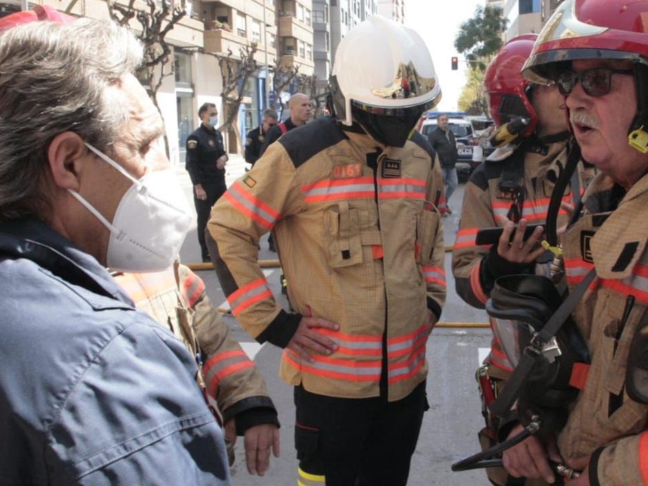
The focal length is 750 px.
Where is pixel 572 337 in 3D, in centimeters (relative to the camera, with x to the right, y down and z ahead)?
(60, 23, 177)

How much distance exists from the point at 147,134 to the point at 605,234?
1.03 metres

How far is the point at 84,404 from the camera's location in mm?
1029

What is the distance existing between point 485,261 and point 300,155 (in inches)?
30.8

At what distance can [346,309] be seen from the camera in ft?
8.85

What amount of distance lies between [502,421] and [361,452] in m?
0.87

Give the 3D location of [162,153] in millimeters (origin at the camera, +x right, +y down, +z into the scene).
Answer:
(-317, -181, 1538)

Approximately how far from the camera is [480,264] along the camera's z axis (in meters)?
2.58

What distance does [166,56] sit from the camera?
2306 cm

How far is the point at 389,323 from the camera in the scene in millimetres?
2697

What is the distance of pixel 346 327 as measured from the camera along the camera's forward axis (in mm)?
2685

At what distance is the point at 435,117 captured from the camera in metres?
28.5

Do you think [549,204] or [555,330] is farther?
[549,204]

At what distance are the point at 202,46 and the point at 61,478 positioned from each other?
4075cm

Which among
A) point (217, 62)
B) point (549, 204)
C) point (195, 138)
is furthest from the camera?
point (217, 62)

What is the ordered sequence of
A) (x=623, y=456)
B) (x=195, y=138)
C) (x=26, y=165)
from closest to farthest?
(x=26, y=165) → (x=623, y=456) → (x=195, y=138)

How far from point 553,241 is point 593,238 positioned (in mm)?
620

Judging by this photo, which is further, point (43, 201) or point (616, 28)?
point (616, 28)

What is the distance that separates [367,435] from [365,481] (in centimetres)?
24

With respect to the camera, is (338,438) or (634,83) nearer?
(634,83)

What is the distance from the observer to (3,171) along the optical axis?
1223 mm

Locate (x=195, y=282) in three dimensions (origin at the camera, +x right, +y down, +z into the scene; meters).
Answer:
(-0.41, 0.13, 2.51)

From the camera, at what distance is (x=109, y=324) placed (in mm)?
1102
